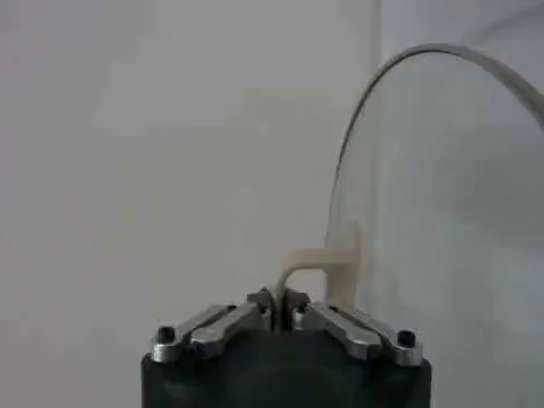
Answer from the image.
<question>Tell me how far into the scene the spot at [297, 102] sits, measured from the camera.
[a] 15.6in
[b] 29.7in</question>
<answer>[a] 15.6in</answer>
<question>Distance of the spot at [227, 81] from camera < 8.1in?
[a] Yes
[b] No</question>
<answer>[b] No</answer>
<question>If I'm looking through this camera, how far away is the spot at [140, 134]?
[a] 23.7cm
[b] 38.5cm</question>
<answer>[b] 38.5cm</answer>
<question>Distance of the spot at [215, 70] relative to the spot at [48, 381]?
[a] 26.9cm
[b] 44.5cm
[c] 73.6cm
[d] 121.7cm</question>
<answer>[b] 44.5cm</answer>
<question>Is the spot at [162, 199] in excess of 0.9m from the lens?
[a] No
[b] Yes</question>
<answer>[a] No</answer>
